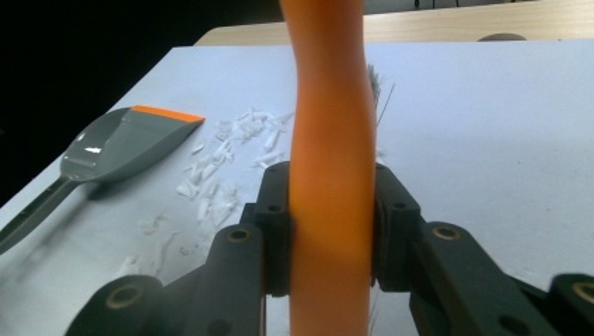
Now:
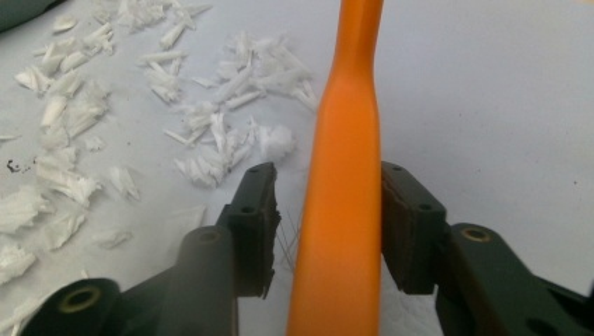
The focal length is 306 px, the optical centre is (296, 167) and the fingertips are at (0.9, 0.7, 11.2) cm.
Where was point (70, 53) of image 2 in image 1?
[206, 166]
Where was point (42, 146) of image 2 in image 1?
[200, 235]
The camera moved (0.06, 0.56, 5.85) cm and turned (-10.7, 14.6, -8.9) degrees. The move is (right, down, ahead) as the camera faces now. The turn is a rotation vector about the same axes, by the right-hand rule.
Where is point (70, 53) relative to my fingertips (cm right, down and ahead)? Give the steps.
Same point in image 1: (206, 166)
Lens distortion: small
Corrected for the turn = (206, 166) rotated by (10.7, -14.6, 8.9) degrees = (115, 82)
Parallax in x = 115 − 70 = 45 px
Pixels from centre = 115 − 296 = -181 px
Depth = (focal length × move right − pixels from centre × move ahead) / parallax = (306 × 0.06 − (-181) × 5.85) / 45 = (18.36 − (-1058.85)) / 45 = 1077.21 / 45 = 23.9 cm
Right of the camera ≈ -17.8 cm
Down from the camera ≈ -9.0 cm
From the fingertips = (right, down, depth) − fingertips = (-17.8, -9.0, 23.9) − (0.9, 0.7, 11.2) = (-18.7, -9.7, 12.7) cm
Would closing now pinch that exact spot? no
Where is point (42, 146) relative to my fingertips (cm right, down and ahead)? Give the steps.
Same point in image 1: (200, 235)
Lens distortion: small
Corrected for the turn = (200, 235) rotated by (10.7, -14.6, 8.9) degrees = (102, 158)
Parallax in x = 102 − 42 = 60 px
Pixels from centre = 102 − 296 = -194 px
Depth = (focal length × move right − pixels from centre × move ahead) / parallax = (306 × 0.06 − (-194) × 5.85) / 60 = (18.36 − (-1134.9)) / 60 = 1153.26 / 60 = 19.2 cm
Right of the camera ≈ -16.1 cm
Down from the camera ≈ -1.3 cm
From the fingertips = (right, down, depth) − fingertips = (-16.1, -1.3, 19.2) − (0.9, 0.7, 11.2) = (-17.0, -2.0, 8.0) cm
Would closing now pinch that exact spot? no
